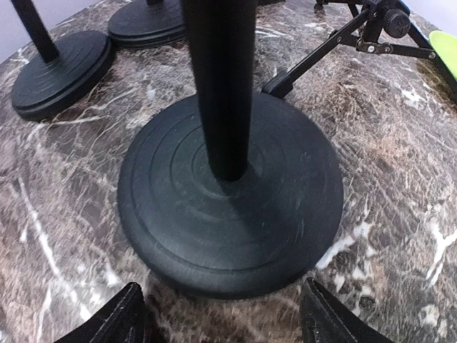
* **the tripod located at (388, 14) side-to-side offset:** Right by 4.4 inches
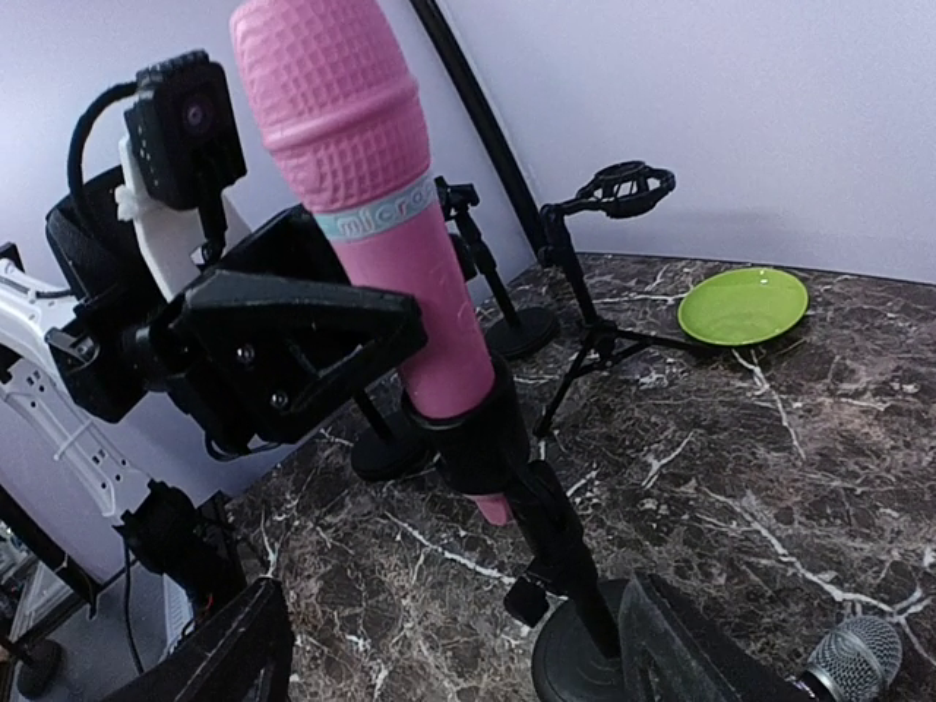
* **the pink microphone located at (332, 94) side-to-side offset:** Left by 1.2 inches
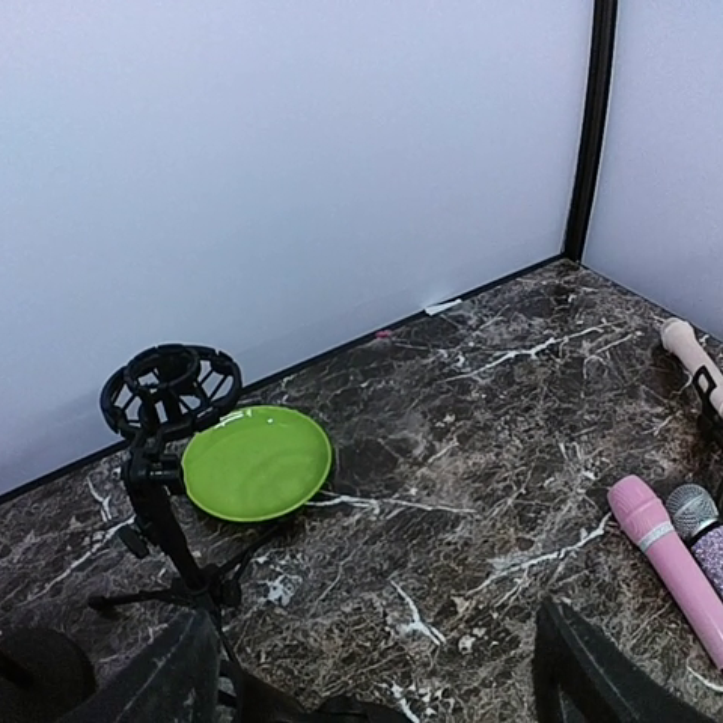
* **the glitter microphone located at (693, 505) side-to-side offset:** Right by 11.8 inches
